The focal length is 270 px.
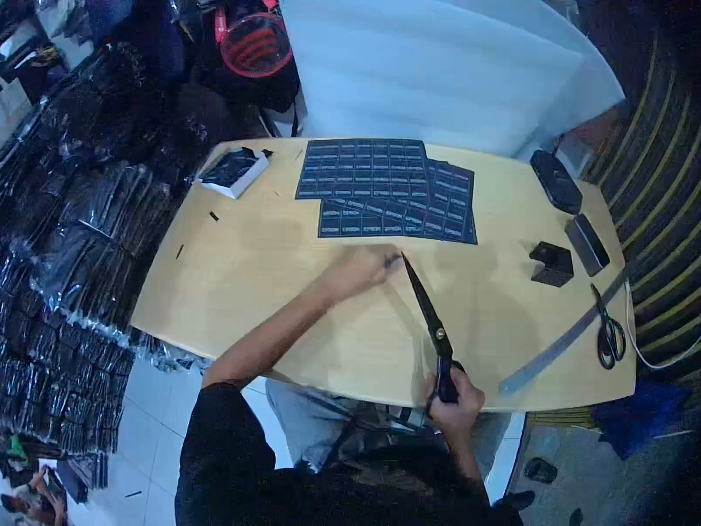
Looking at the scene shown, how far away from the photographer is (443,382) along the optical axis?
1.076 feet

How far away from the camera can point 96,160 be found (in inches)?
20.40

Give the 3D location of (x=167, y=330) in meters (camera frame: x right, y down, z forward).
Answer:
(-0.374, 0.142, 0.451)

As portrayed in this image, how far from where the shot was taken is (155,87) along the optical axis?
2.012 feet

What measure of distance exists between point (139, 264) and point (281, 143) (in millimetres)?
482

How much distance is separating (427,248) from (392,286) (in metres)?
0.095

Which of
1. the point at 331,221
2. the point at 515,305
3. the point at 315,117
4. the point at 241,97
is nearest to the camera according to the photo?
the point at 515,305

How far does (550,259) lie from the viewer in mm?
420

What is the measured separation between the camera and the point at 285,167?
0.607 metres

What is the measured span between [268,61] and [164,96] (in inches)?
16.94

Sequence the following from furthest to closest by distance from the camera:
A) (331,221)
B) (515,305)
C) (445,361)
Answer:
(331,221), (515,305), (445,361)

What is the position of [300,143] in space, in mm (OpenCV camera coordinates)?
(-126, -319, 661)

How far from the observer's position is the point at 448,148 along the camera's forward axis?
2.226ft

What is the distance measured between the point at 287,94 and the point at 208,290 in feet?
2.580

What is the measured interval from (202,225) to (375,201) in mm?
390

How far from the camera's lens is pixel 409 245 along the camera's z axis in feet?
1.558

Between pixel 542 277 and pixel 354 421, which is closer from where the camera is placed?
pixel 542 277

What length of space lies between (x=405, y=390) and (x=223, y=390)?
10.29 inches

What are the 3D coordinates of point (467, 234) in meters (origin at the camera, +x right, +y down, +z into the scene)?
(0.225, -0.054, 0.480)

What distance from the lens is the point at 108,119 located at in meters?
0.513

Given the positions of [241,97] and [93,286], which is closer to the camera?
[93,286]

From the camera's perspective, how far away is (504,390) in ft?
1.147

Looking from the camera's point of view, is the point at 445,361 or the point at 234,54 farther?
the point at 234,54
